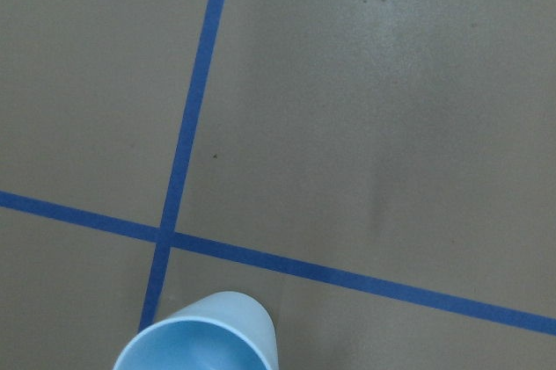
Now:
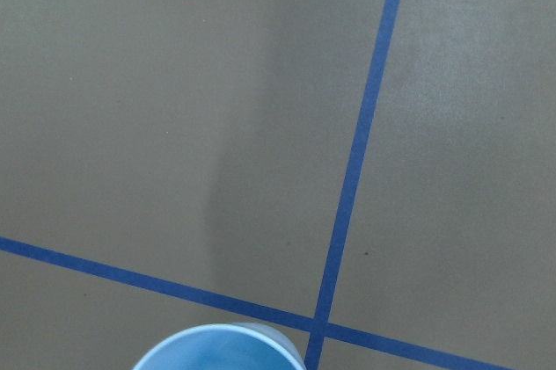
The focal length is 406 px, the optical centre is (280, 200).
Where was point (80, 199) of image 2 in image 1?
out of view
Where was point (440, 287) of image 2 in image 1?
[291, 192]
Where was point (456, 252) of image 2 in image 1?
[309, 155]
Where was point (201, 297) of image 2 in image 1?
[39, 208]
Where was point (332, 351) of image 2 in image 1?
[179, 261]
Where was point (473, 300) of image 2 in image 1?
[325, 205]
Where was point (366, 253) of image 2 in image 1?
[215, 157]
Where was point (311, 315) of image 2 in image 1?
[157, 225]
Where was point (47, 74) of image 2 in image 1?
out of view
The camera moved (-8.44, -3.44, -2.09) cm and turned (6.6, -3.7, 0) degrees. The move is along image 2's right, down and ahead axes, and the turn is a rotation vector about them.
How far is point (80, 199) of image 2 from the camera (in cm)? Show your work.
In image 1: out of view, so can't triangulate
Depth ≈ 31.6 cm
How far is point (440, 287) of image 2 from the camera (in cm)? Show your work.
In image 1: (291, 192)
Lens distortion: small
Without the rotation = (291, 192) rotated by (-6.6, 3.7, 0) degrees = (317, 239)
Parallax in x = 317 - 440 = -123 px
Pixels from centre = 317 - 280 = 37 px
Depth = (focal length × move right - pixels from centre × move ahead) / parallax = (406 × (-8.44) - 37 × (-2.09)) / (-123) = (-3426.64 - (-77.33)) / (-123) = -3349.31 / (-123) = 27.2 cm
